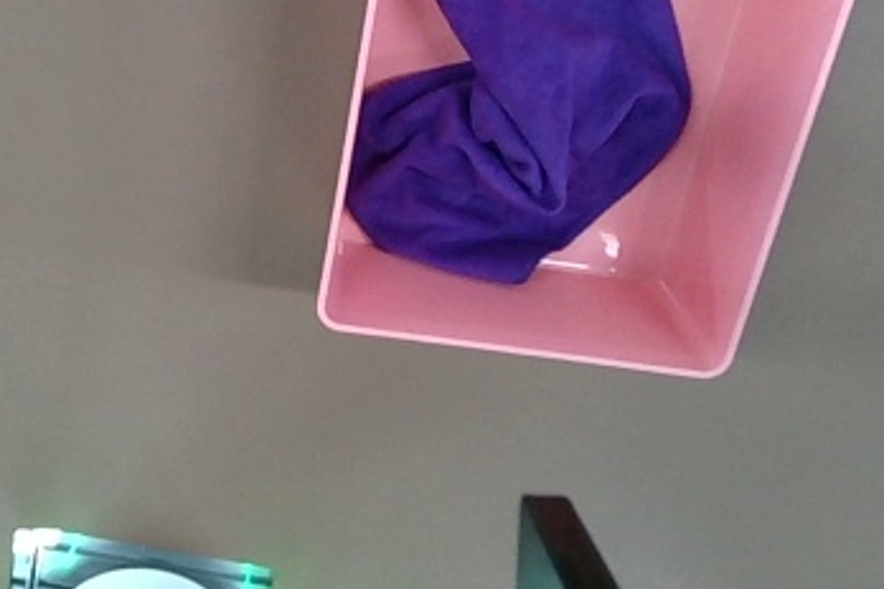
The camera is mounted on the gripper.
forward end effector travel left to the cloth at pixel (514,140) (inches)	15.7
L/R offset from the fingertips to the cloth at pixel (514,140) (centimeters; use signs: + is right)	13.4
